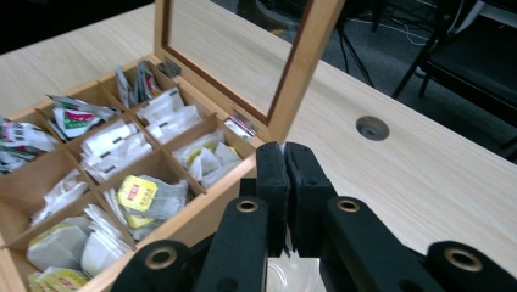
To get to the yellow tag at (137, 191), must the box at (246, 106) move right or left in the picture? Return JSON. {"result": "left"}
Would the robot find the yellow tag at (137, 191) too wide for its fingers, which open to 7.7 centimeters? Return JSON. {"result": false}
Vertically in the image, from the box at (246, 106) to the yellow tag at (137, 191): up or down? Return JSON. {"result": "down"}
